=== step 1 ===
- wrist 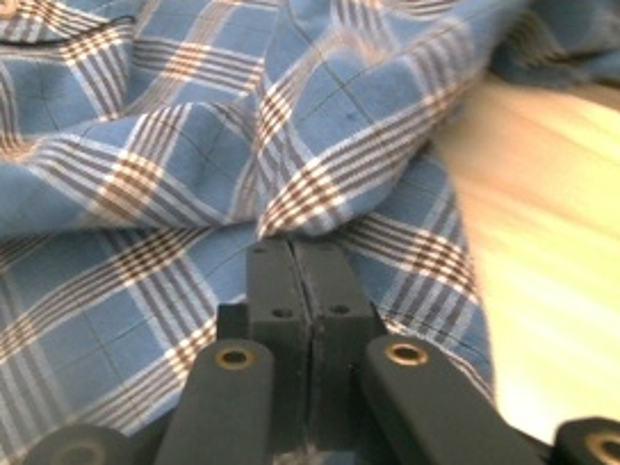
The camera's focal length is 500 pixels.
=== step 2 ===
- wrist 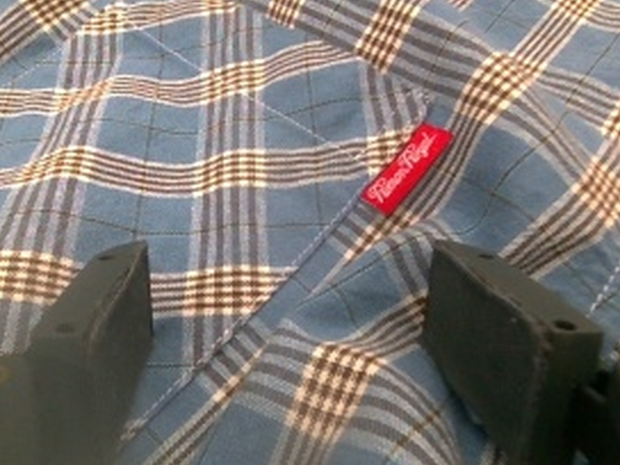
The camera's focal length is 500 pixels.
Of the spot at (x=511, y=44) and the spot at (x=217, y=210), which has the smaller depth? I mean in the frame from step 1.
the spot at (x=217, y=210)
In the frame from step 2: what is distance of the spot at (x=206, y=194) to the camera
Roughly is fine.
119 mm
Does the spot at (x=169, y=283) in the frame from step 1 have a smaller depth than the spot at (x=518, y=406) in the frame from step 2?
no
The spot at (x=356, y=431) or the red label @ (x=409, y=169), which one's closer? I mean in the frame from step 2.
the spot at (x=356, y=431)
